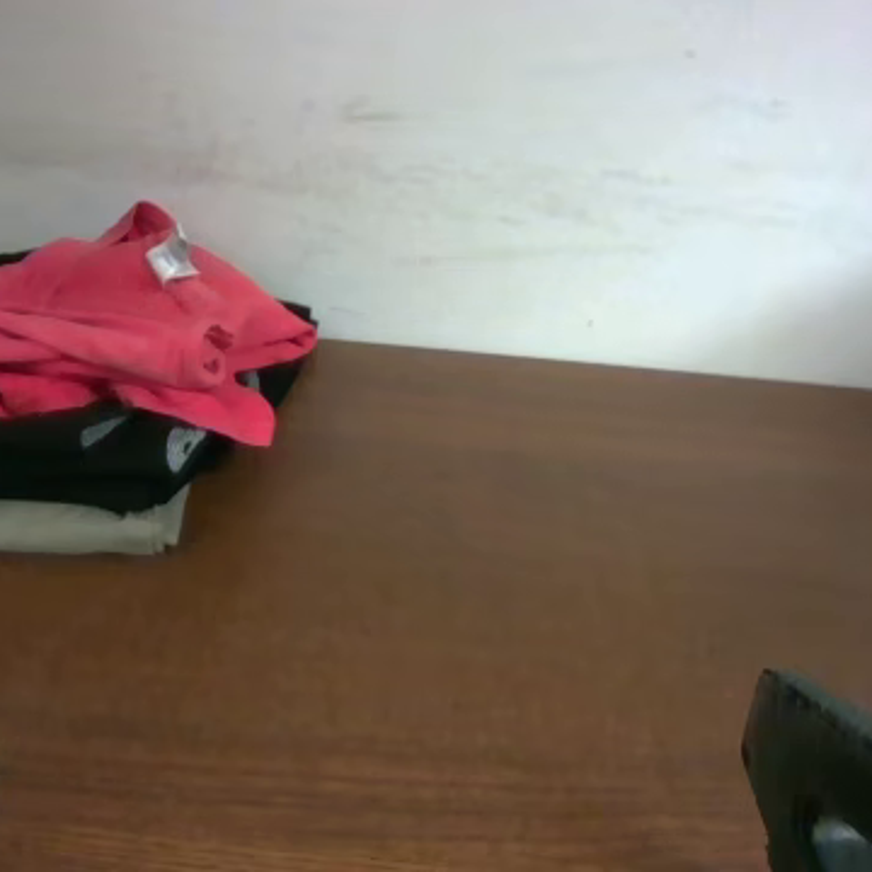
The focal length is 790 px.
Q: Should the end effector go left or right so it's aligned with the red garment at column 56, row 330? Answer in JSON.
A: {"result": "left"}
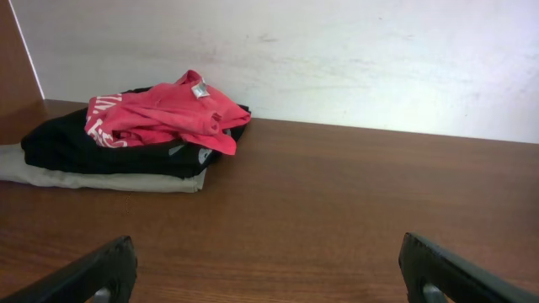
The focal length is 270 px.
Q: Should the end effector go left or right so it's aligned with the red garment at column 156, row 116? Answer in JSON.
A: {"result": "left"}
